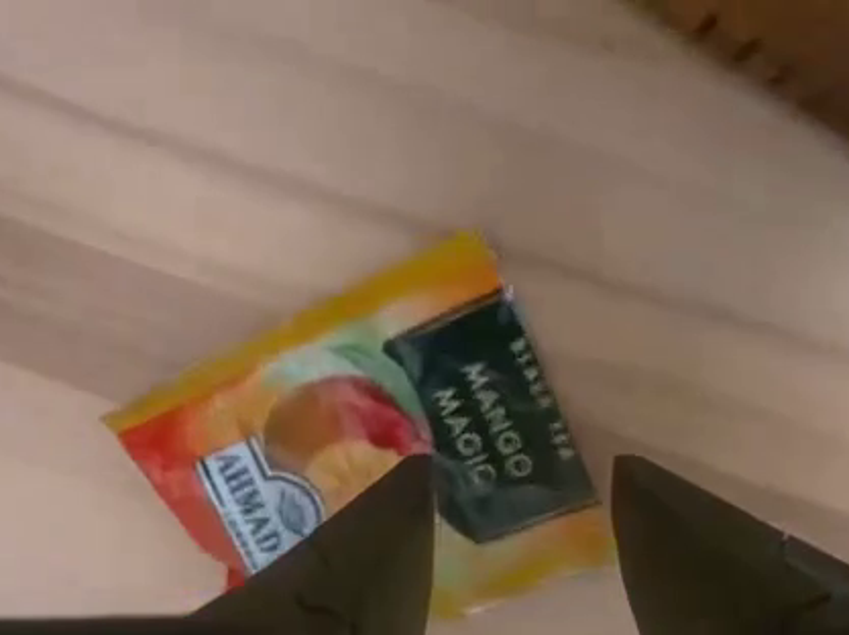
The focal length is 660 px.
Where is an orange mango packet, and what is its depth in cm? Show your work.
Pixel: (398, 375)
Edges: (215, 557), (548, 390)
Size in the image = √((548 - 215)² + (557 - 390)²) = 373 px
Physical size ≈ 7.1 cm
Depth = focal length · physical size / size in the image = 660 · 7.1 / 373 = 12.6 cm
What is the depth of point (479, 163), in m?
0.116
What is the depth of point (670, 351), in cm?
11.9
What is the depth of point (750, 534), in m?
0.076
